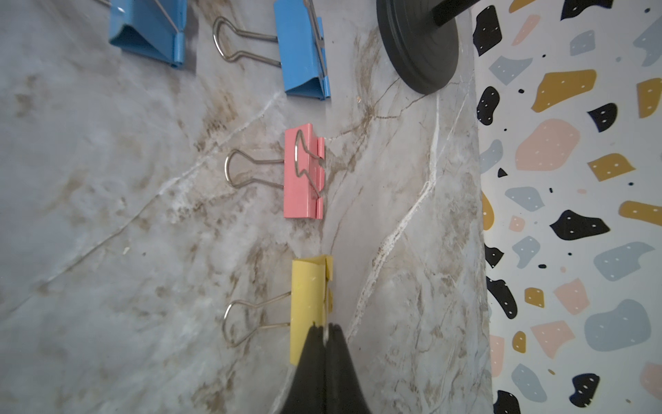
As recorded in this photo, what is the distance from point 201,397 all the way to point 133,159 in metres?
0.111

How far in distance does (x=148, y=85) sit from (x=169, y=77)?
0.011 m

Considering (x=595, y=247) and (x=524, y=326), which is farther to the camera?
(x=524, y=326)

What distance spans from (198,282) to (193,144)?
0.065m

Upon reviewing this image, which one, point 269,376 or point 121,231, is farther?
point 269,376

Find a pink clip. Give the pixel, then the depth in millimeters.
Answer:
[304,172], 131 millimeters

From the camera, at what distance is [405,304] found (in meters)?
0.207

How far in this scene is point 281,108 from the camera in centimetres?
14.7

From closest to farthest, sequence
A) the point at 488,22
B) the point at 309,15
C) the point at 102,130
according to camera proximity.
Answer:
the point at 102,130
the point at 309,15
the point at 488,22

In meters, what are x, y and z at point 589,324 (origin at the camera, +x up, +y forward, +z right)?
(-0.124, 0.260, 0.295)

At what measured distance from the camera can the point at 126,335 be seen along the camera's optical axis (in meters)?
0.100

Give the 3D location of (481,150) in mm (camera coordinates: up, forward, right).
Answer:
(75, 341, 228)

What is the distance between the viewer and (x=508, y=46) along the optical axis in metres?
0.313

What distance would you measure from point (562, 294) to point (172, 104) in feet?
1.371

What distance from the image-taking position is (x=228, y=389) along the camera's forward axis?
12.2 centimetres

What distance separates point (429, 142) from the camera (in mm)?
240

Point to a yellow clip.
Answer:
[310,308]

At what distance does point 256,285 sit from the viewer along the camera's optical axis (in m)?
0.133

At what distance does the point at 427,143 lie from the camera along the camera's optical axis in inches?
9.36
